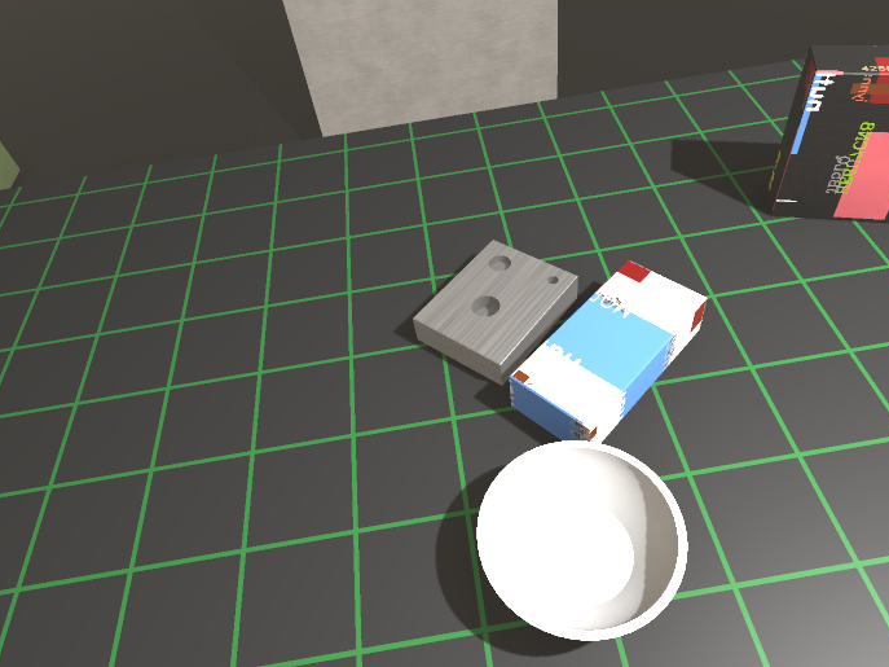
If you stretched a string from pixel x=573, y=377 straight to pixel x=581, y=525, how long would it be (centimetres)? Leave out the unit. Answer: 7.1
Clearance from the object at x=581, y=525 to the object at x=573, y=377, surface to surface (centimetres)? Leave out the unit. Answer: 0.7
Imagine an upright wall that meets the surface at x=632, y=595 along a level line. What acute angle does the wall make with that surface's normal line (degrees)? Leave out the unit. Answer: 47
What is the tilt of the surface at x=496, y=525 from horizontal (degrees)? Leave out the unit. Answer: 57
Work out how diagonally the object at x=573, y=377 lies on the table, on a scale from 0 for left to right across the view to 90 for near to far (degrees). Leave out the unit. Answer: 46
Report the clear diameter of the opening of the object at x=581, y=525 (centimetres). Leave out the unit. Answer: 8.0
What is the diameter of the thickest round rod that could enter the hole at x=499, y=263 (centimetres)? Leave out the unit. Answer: 1.4
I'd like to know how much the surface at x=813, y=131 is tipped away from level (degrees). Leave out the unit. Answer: 90
